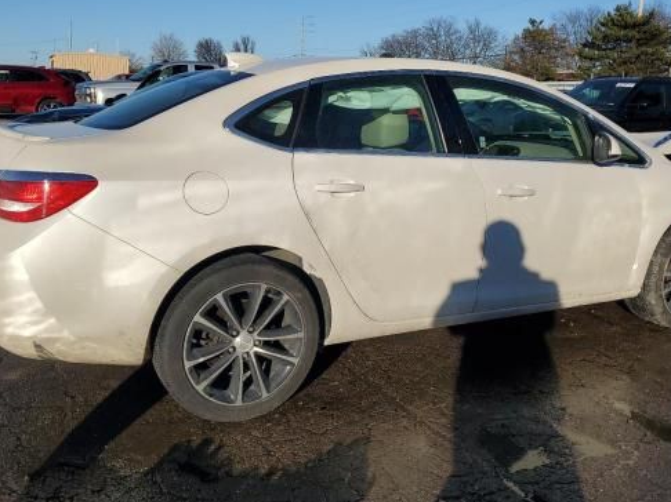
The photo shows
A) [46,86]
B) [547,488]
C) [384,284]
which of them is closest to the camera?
[547,488]

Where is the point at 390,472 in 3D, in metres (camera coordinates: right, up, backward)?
(0.23, -0.92, -2.87)

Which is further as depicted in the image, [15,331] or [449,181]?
[449,181]

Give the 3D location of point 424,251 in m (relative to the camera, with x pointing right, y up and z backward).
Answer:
(0.45, 0.00, -3.45)

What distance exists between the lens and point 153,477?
2.83 metres

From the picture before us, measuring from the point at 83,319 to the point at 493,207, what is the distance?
6.83ft

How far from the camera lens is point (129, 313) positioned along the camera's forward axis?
115 inches

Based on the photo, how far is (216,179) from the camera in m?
3.00

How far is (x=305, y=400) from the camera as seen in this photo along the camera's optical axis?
3.51 meters

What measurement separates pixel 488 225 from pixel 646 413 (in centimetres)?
122

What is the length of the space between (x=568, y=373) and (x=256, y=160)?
2.14 m

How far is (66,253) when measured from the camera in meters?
2.82

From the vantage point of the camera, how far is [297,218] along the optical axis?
10.3ft

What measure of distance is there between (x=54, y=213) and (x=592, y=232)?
289 centimetres

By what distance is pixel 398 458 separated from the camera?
117 inches

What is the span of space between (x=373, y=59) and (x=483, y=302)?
4.73 feet

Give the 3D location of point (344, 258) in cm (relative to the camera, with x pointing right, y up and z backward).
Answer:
(4, -4, -328)

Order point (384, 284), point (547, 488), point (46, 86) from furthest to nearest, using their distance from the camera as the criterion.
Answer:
point (46, 86), point (384, 284), point (547, 488)

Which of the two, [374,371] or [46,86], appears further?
[46,86]

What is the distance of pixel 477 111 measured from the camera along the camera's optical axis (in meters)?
3.75

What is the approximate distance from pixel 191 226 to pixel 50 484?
1162 millimetres

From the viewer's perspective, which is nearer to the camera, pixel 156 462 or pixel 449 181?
pixel 156 462

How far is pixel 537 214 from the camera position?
3.74 m
